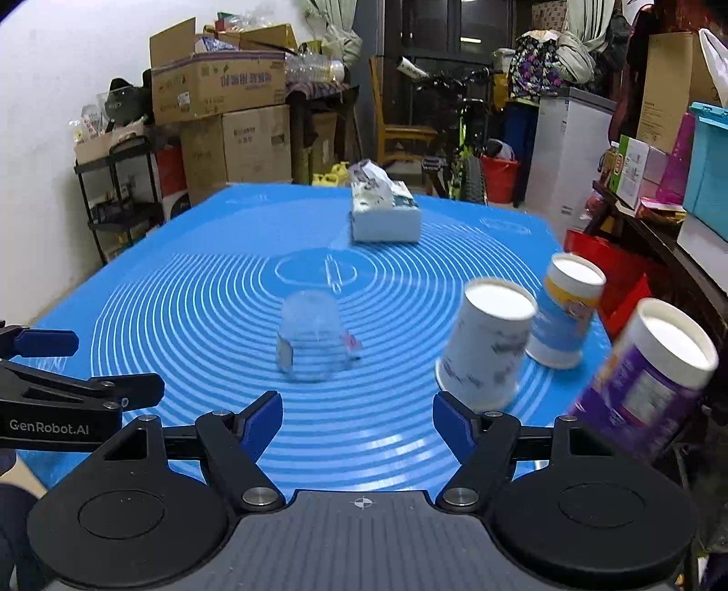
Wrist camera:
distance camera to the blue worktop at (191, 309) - 326 millimeters.
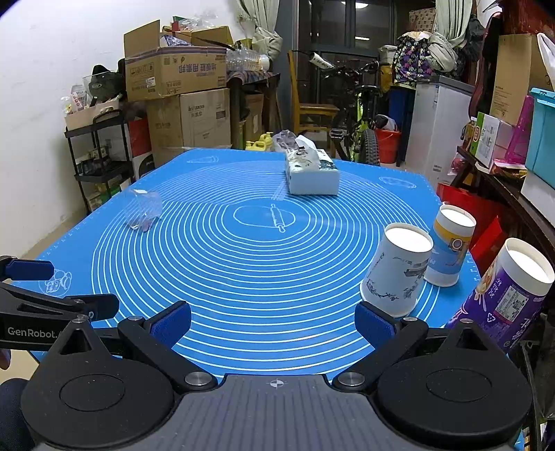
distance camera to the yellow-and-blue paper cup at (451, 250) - 246 millimeters.
